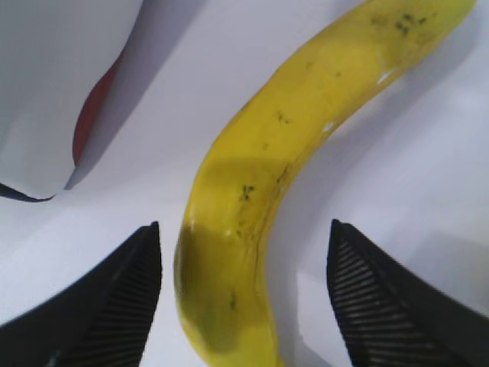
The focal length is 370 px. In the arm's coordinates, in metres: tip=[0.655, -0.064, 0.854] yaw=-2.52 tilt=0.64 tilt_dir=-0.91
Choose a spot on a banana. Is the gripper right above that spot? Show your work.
Banana: pixel (379, 40)
Where the gripper would land: (242, 248)
Offset right in the image ≈ 0.051 m
Offset up in the image ≈ 0.074 m
Image right, in the arm's axes = (cos(yaw), sin(yaw)) = (cos(-2.52), sin(-2.52)) = (-0.813, -0.582)
Image up, in the arm's axes = (-sin(yaw), cos(yaw)) = (0.582, -0.813)
Move = offset right × image right + offset up × image up = 0.051 × (-0.813, -0.582) + 0.074 × (0.582, -0.813) = (0.002, -0.090) m
Target = tip + move = (0.655, -0.064) + (0.002, -0.090) = (0.657, -0.154) m
Length of the move = √(0.002² + (-0.090)²) = 0.090 m
Lined up (within 0.02 m)? 0.090 ≥ 0.02, so no
